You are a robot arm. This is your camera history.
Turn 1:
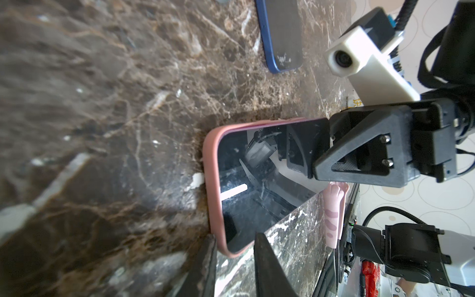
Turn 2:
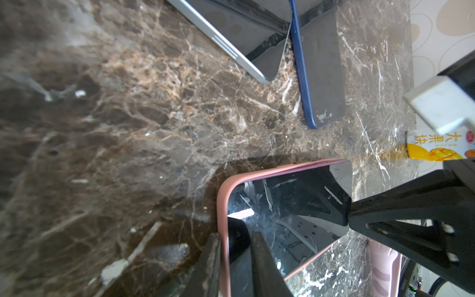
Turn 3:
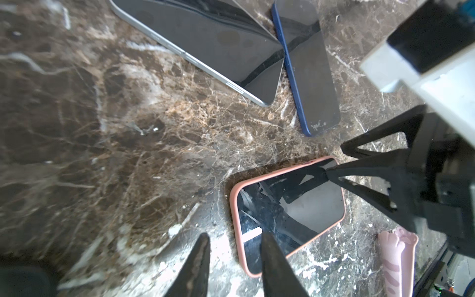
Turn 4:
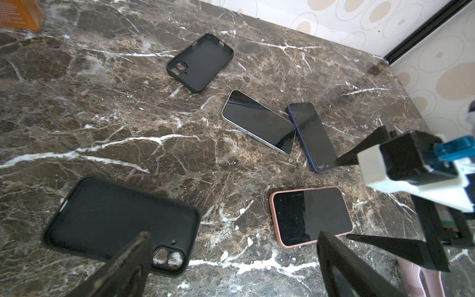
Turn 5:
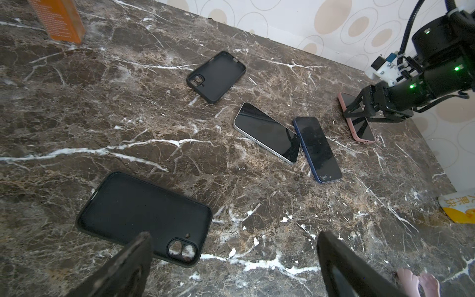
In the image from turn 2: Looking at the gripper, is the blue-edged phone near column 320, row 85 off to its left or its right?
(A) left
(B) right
B
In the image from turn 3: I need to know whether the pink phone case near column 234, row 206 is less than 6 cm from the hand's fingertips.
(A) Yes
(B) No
A
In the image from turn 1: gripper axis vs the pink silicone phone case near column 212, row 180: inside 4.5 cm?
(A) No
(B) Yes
B
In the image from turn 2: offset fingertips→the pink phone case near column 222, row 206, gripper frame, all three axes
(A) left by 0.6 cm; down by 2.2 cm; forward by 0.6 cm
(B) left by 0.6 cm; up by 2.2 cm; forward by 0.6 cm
B
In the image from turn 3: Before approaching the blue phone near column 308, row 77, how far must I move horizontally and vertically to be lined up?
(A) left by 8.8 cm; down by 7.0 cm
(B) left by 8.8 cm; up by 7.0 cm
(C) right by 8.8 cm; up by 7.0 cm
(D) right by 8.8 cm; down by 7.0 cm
C
